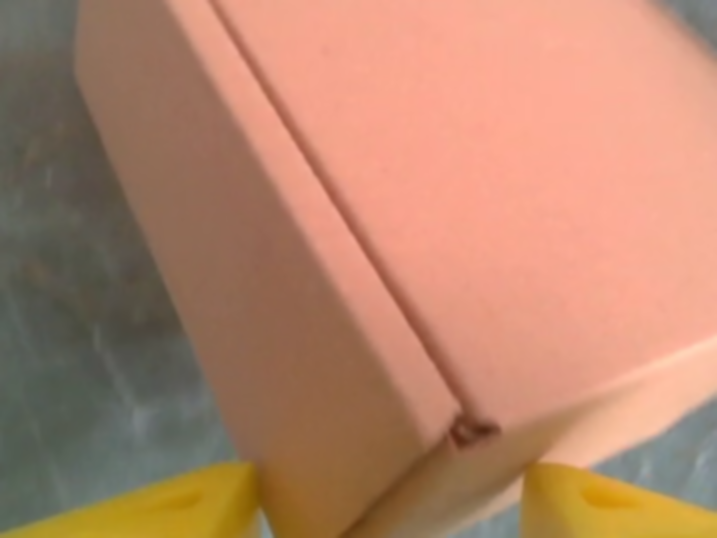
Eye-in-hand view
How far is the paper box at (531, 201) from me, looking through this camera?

9.9cm

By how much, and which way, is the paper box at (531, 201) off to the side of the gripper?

2.0cm to the right

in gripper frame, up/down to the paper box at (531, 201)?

3.4cm up

